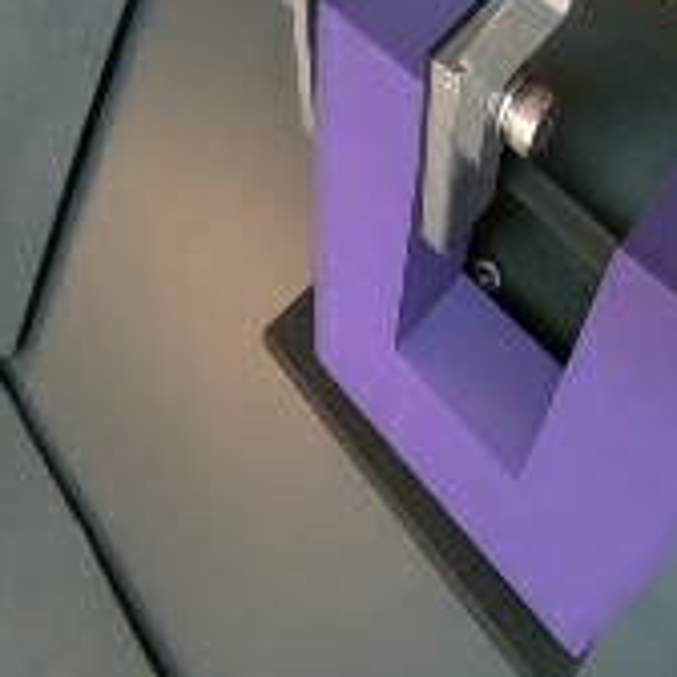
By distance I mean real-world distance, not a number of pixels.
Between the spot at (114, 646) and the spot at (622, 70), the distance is 27.6 cm.
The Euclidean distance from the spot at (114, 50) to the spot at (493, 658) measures 25.7 cm.
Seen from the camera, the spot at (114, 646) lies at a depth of 29.7 cm.
